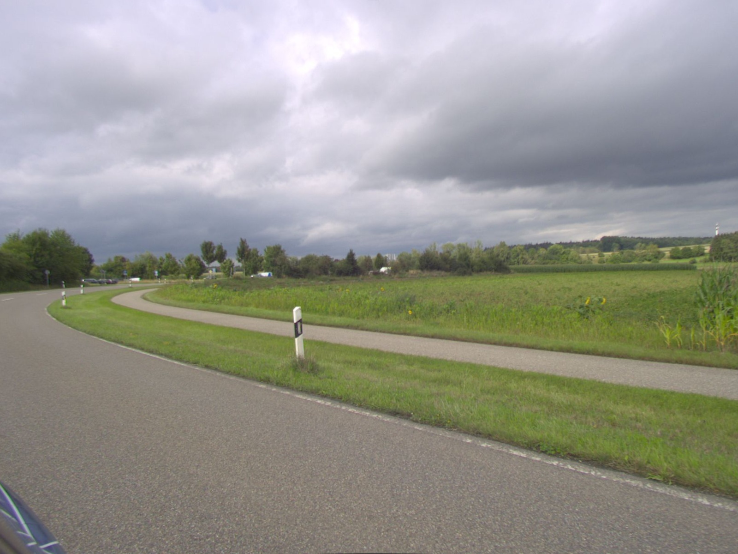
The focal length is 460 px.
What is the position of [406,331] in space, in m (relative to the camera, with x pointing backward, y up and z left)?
(-13.39, -1.55, -1.09)

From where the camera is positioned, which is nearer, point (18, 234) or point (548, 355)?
point (548, 355)

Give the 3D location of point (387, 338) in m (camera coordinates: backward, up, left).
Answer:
(-13.40, -1.73, -0.56)

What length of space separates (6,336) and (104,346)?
560 cm

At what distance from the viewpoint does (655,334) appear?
10.5 m

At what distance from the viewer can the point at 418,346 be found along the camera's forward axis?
11.6m

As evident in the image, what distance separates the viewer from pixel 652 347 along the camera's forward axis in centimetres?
989

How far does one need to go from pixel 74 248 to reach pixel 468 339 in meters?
84.1

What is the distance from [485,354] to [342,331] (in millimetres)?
6305

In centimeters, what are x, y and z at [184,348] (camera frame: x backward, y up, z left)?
(-1120, -169, 445)

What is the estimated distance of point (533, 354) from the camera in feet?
32.7

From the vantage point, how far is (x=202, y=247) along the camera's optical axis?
79794 mm

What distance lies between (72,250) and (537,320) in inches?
3272

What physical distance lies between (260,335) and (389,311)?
4.77 m

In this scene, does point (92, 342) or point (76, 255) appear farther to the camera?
point (76, 255)

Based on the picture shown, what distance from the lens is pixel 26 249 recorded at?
69.4 metres

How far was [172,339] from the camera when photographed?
13841 millimetres

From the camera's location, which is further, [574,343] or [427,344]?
[427,344]

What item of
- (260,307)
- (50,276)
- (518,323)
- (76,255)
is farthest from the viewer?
(76,255)

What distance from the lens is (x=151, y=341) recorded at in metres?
12.6

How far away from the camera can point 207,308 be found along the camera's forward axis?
27782 mm

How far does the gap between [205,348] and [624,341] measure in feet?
32.7

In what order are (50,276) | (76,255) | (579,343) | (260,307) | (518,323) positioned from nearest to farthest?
(579,343), (518,323), (260,307), (50,276), (76,255)
